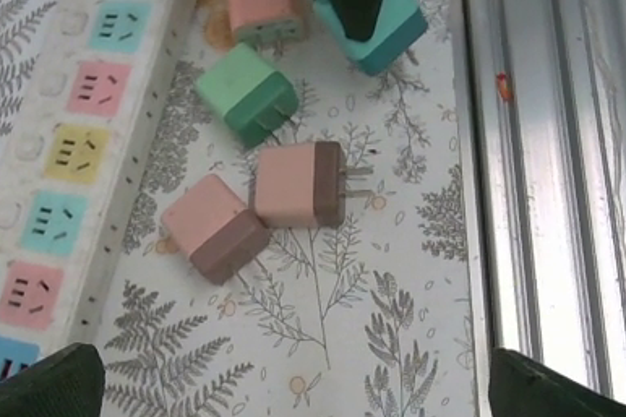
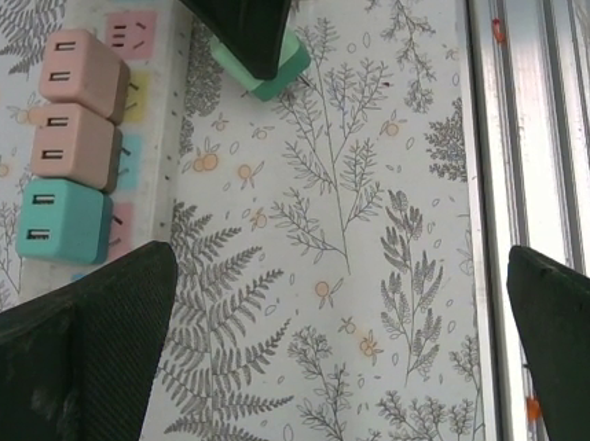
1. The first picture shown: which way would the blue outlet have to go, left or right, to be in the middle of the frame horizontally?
Right
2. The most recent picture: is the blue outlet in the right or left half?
Left
